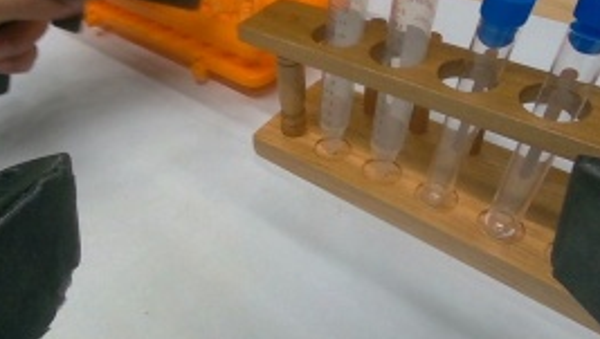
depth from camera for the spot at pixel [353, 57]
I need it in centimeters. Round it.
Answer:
Roughly 20 cm from the viewpoint.
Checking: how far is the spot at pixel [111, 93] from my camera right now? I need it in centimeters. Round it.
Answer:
34 cm.
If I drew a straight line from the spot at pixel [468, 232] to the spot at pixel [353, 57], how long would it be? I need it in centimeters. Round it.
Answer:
Roughly 9 cm in a straight line.
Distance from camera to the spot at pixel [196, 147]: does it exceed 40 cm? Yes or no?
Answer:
No.
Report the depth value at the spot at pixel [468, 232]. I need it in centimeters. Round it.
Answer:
22 cm from the camera.
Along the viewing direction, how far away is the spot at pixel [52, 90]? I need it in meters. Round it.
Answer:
Looks like 0.35 m.
